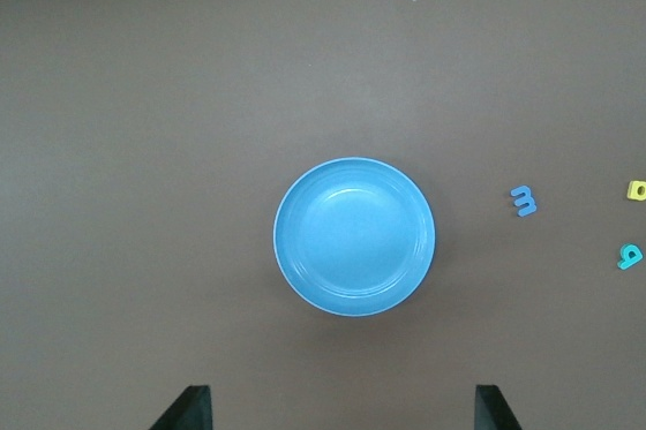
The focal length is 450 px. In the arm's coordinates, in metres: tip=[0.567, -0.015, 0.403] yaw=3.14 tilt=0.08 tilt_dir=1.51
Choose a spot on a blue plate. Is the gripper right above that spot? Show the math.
Blue plate: at (354, 233)
Going straight down, the gripper lands at: (366, 223)
Gap right in the picture ≈ -0.015 m
Gap up in the picture ≈ -0.013 m
Picture right, in the arm's axes = (cos(yaw), sin(yaw)) = (cos(3.14), sin(3.14)) = (-1.000, 0.002)
Picture up, in the arm's axes = (-sin(yaw), cos(yaw)) = (-0.002, -1.000)
Move = gap right × picture right + gap up × picture up = -0.015 × (-1.000, 0.002) + (-0.013) × (-0.002, -1.000) = (0.015, 0.013) m
Target = tip + move = (0.567, -0.015) + (0.015, 0.013) = (0.582, -0.002) m
Length of the move = √(0.015² + 0.013²) = 0.01985 m
Lined up (within 0.02 m)? 0.01985 < 0.02, so yes
